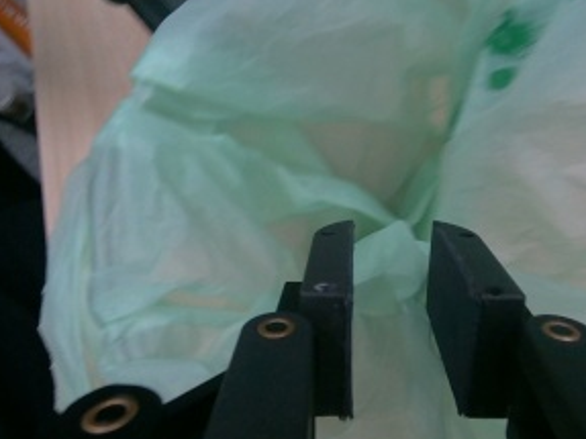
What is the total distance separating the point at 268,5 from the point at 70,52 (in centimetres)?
28.1

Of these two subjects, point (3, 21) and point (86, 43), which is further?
point (3, 21)

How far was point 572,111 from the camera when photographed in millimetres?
220

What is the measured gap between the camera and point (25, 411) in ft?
1.054

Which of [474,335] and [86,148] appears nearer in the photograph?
[474,335]

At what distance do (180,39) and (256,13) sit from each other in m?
0.018

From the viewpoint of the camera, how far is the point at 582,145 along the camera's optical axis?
0.218 meters

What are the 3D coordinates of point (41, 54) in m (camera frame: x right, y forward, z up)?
(-0.175, 0.337, 0.117)

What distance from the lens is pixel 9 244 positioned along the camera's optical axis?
1.333 ft

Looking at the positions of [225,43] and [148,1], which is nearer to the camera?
[225,43]

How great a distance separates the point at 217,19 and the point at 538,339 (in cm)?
8.1

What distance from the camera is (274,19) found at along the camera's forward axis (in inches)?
4.15

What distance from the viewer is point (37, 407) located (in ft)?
1.058

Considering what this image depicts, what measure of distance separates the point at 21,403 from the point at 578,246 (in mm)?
364

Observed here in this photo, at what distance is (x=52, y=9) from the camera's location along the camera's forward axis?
350 mm

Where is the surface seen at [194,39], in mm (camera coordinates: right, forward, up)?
(-18, 88, 34)

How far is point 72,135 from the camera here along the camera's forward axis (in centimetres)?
30.9

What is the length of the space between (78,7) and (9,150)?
0.217 metres

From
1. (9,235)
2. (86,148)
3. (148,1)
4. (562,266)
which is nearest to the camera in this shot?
(148,1)

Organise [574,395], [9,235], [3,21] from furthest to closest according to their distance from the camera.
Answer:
[3,21], [9,235], [574,395]

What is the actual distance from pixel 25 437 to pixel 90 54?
264 millimetres

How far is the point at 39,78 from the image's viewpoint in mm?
329

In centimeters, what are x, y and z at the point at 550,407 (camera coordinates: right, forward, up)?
(3.4, 5.4, -2.5)
